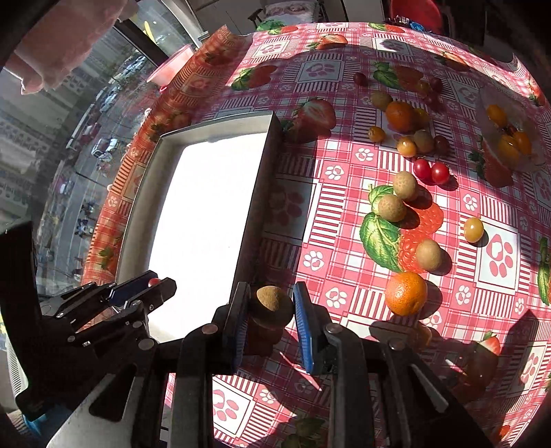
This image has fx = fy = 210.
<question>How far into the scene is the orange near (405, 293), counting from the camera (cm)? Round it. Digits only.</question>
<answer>13</answer>
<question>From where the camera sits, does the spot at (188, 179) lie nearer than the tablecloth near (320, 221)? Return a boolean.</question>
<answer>False</answer>
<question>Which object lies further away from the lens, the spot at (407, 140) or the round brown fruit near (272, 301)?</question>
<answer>spot at (407, 140)</answer>
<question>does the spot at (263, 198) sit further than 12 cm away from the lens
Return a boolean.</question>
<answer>True</answer>
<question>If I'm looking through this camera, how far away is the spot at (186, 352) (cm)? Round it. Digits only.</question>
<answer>6</answer>
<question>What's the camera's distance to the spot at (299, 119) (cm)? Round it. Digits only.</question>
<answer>24</answer>
